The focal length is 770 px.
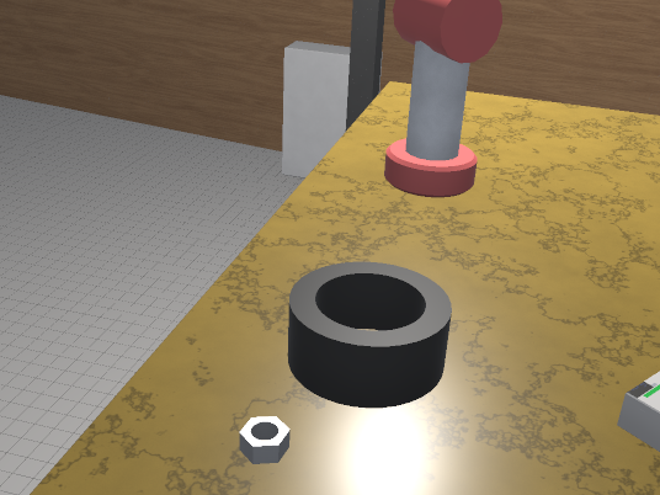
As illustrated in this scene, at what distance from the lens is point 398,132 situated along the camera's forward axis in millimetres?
1003

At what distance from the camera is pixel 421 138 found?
0.810m

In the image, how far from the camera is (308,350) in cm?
50.4

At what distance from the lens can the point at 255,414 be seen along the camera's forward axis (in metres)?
0.494

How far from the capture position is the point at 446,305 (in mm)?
528

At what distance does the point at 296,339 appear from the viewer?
20.28 inches

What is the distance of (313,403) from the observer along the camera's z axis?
506 millimetres

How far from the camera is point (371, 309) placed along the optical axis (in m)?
0.578

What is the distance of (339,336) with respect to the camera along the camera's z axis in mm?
489
